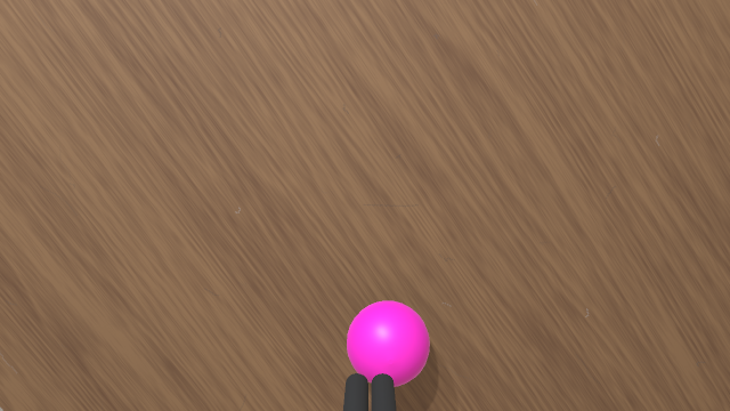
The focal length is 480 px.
- the ball at (388,341) distance from lens: 8.4 inches.
- pixel (264,182) camera distance: 9.5 inches.
- depth reading for pixel (583,408): 10.2 inches.
